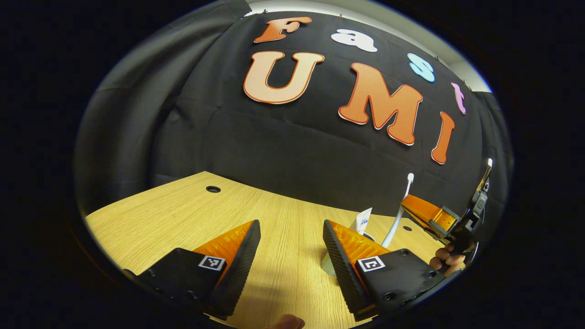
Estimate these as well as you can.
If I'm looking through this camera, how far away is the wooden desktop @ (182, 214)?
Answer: about 268 mm
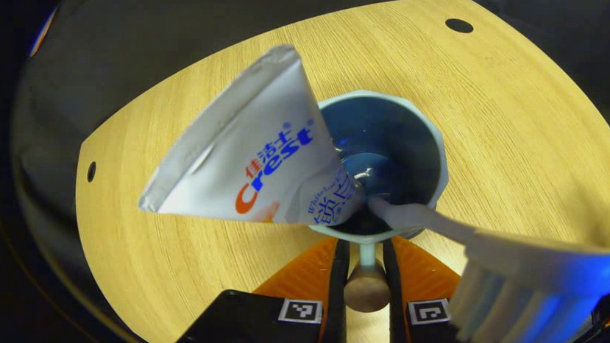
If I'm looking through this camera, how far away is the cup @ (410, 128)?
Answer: about 113 mm
